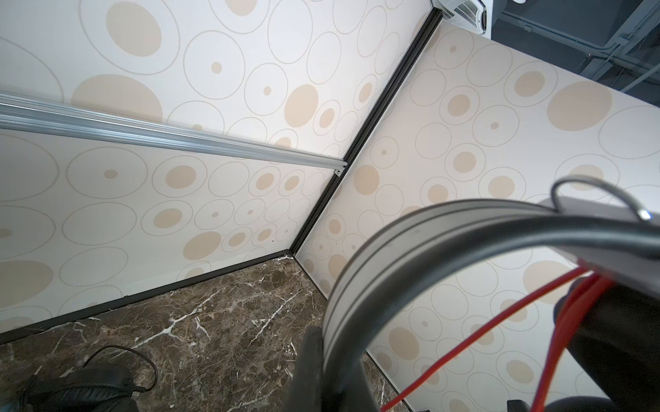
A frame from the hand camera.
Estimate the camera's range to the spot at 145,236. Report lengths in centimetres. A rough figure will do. ~52 centimetres.
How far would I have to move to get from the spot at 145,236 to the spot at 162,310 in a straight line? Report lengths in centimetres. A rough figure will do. ~19 centimetres.
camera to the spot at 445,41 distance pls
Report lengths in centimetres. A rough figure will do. ~69 centimetres.
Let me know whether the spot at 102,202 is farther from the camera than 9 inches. Yes.
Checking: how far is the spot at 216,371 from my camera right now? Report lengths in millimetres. ~540 millimetres.
